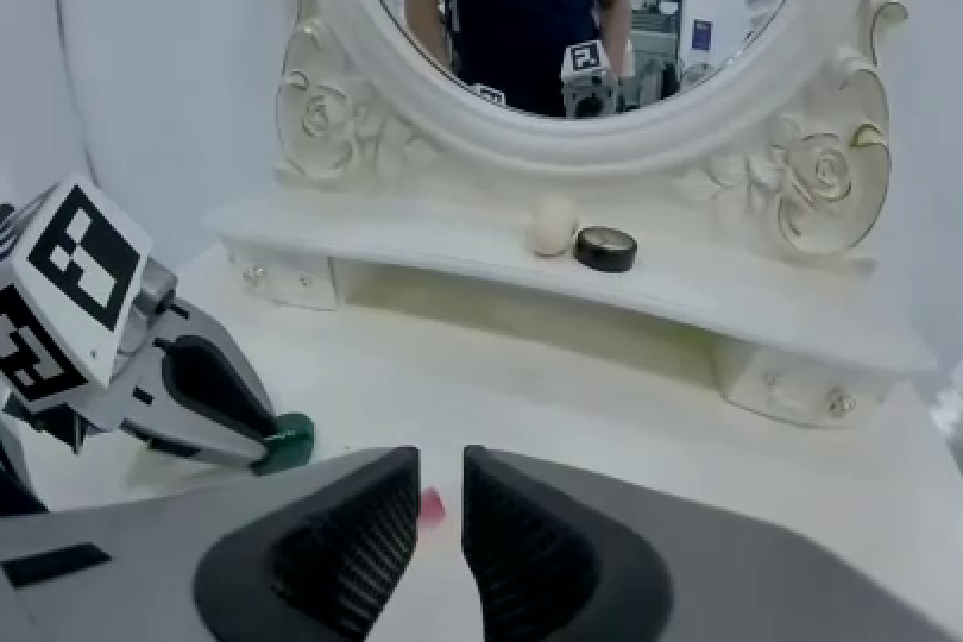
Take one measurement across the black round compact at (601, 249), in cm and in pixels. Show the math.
True size: about 4.8 cm
Endpoints: (574, 249), (636, 249)
Size in the image = 636 - 574 = 62 px
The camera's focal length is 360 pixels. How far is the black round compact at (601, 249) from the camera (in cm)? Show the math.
Distance from the camera = focal length * true size / size in the image = 360 * 4.8 / 62 = 27.9 cm
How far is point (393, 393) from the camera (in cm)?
28.5
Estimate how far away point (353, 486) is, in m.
0.079
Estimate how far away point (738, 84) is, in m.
0.220
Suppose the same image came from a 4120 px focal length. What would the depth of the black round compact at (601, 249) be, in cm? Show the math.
Distance from the camera = focal length * true size / size in the image = 4120 * 4.8 / 62 = 319.0 cm
